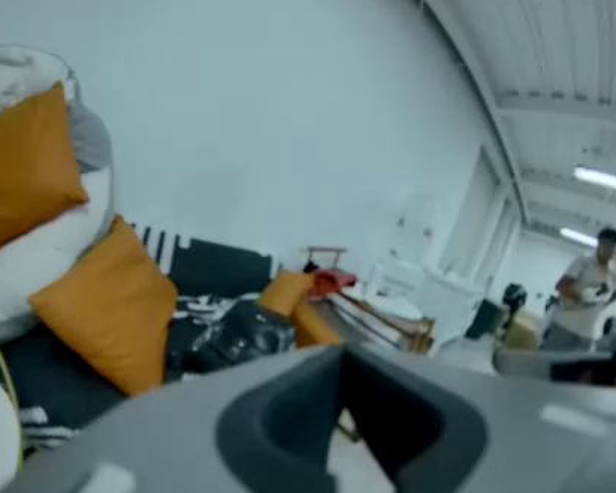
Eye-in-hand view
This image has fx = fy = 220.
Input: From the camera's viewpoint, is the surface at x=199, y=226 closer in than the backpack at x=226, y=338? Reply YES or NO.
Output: NO
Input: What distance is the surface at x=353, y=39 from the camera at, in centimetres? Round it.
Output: 98cm
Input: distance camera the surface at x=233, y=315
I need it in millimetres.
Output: 753mm
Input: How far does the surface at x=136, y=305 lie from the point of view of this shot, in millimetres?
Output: 567mm
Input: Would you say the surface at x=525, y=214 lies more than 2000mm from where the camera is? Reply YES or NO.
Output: YES
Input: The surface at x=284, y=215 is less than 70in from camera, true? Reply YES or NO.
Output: YES
